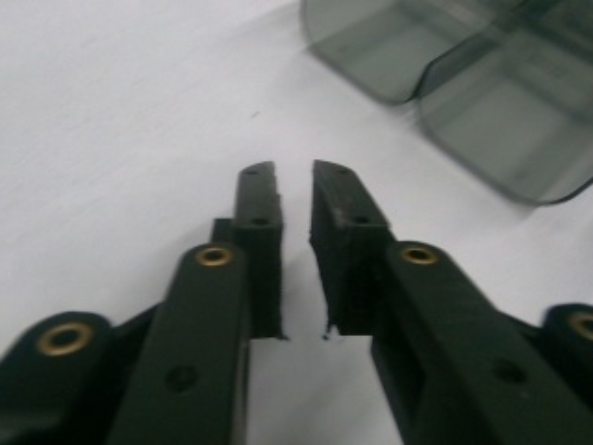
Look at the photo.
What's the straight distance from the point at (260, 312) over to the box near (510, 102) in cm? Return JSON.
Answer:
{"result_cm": 14.5}
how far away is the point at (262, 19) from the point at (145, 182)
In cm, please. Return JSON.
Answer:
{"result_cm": 10.3}
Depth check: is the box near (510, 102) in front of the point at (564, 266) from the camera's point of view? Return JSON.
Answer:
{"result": false}
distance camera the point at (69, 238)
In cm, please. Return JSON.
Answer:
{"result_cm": 11.3}
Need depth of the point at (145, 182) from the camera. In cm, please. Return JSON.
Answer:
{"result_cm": 12.7}
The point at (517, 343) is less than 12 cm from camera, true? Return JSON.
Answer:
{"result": true}
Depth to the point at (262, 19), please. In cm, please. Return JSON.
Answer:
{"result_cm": 18.3}
